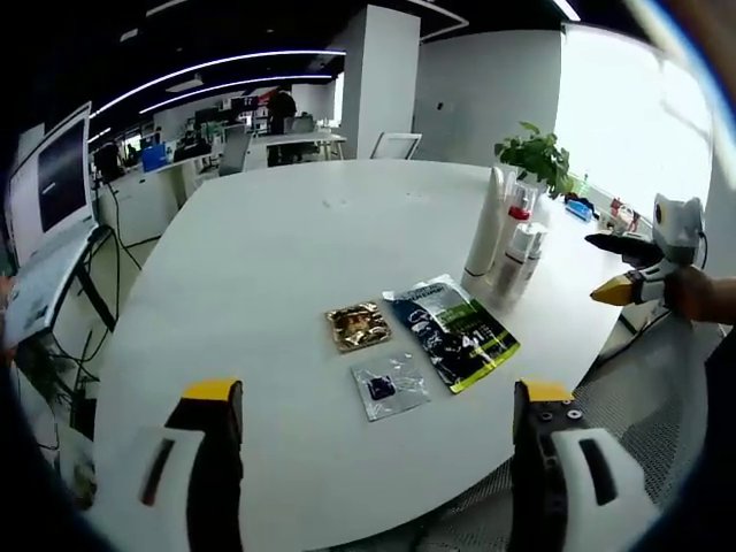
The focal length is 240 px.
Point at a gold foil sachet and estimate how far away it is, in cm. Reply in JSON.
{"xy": [358, 326], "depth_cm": 27.9}
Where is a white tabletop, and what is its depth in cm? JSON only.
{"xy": [265, 252], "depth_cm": 39.2}
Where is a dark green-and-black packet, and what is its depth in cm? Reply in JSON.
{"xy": [453, 332], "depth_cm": 27.1}
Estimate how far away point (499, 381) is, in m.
0.220
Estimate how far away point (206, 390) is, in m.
0.076
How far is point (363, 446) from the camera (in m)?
0.168
